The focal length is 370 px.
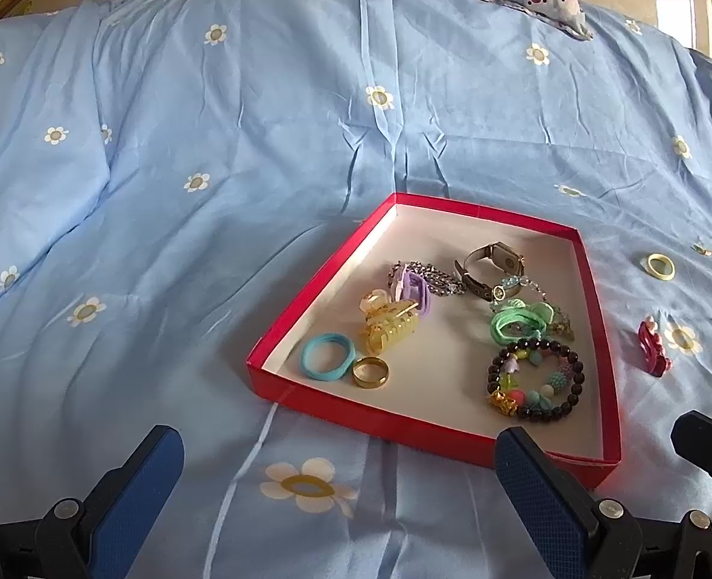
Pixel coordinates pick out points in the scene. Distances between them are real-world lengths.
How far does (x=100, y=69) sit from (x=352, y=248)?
2.438ft

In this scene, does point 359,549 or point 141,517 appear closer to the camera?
point 141,517

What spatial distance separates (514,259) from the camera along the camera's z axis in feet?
1.008

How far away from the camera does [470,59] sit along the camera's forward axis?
541 mm

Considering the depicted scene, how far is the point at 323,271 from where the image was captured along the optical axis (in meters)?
0.279

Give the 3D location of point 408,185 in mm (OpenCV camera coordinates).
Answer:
(74, -149, 513)

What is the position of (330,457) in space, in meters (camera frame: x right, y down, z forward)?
(-0.013, 0.088, 0.181)

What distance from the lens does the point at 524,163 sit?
527mm

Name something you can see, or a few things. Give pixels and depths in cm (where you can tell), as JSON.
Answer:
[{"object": "red tray", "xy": [295, 319], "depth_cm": 24.8}, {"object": "gold ring", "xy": [370, 374]}, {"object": "bead bracelet", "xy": [536, 380]}, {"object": "pale yellow ring", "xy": [660, 265]}, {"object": "watch", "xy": [489, 264], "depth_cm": 33.3}, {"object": "pink hair clip", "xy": [653, 347], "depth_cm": 21.4}]

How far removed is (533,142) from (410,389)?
51.9 centimetres

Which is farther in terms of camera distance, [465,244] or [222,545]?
[465,244]

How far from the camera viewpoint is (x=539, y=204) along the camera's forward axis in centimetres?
42.5

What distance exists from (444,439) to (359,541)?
6.5cm

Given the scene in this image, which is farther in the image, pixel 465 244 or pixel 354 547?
pixel 465 244

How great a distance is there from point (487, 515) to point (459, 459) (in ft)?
0.112

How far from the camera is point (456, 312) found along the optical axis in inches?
10.98

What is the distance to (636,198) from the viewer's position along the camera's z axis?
463 mm

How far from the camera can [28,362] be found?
25.9 cm
